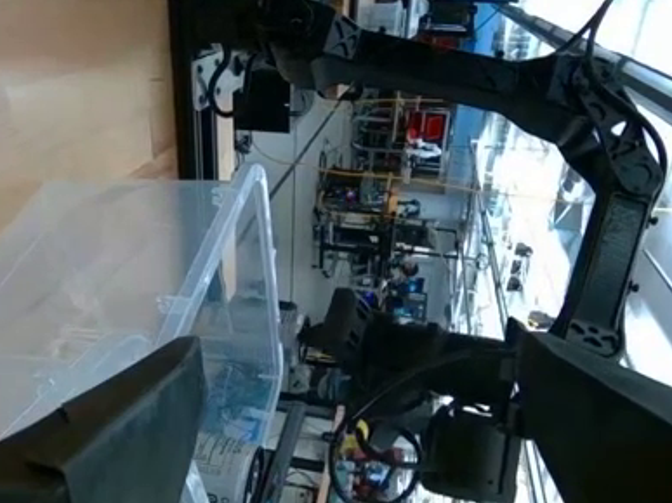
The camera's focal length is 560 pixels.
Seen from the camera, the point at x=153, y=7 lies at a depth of 50.5 centimeters.
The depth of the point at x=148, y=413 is 7.6 centimeters.
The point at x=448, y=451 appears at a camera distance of 45.8 centimeters.
